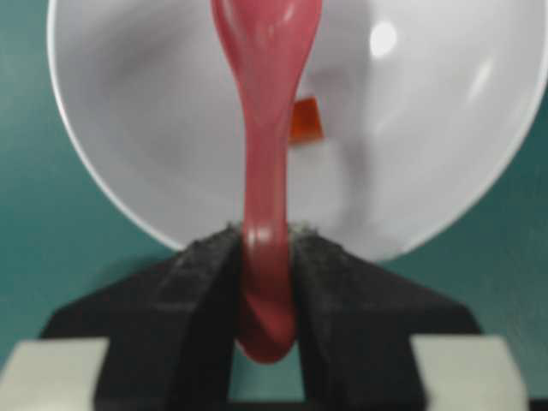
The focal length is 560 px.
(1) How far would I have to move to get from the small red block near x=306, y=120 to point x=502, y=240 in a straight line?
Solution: 96 mm
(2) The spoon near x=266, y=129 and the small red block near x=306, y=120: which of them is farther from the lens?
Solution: The small red block
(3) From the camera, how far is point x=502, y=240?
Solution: 226 mm
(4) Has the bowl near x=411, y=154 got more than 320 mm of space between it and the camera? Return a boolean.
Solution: False
